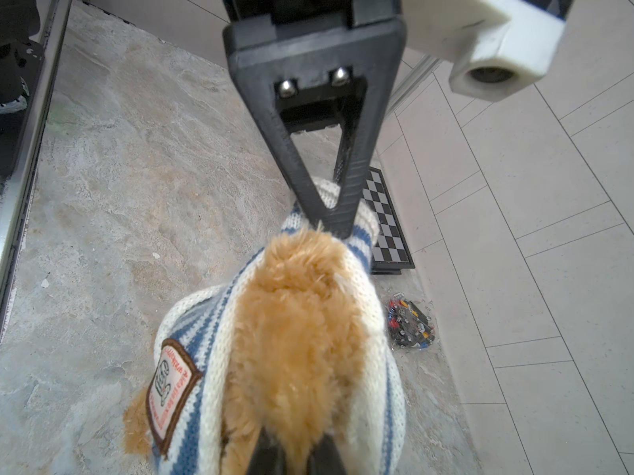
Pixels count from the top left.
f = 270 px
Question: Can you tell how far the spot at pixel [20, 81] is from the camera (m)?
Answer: From the viewpoint of this photo, the spot at pixel [20, 81] is 0.297 m away.

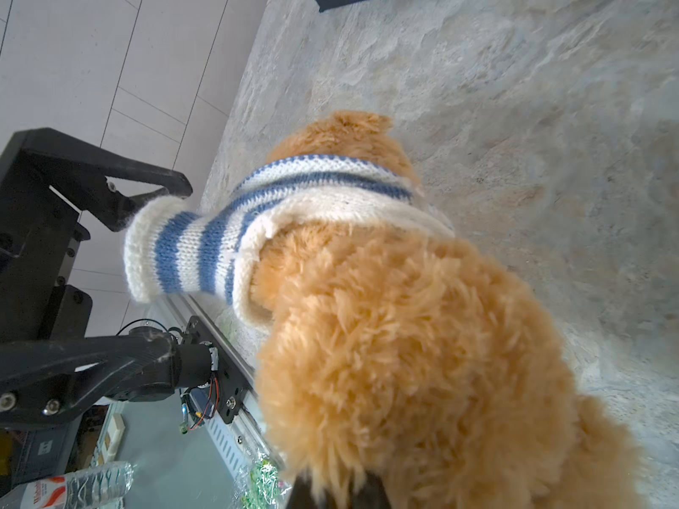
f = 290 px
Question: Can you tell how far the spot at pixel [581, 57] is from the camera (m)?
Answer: From the viewpoint of this photo, the spot at pixel [581, 57] is 0.252 m away.

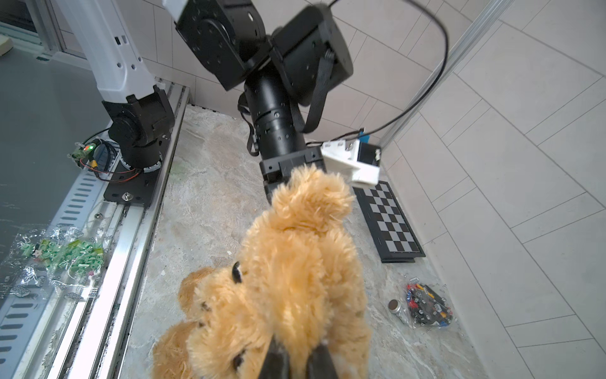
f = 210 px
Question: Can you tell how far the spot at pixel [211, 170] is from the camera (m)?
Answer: From the viewpoint of this photo, the spot at pixel [211, 170] is 0.505 m away.

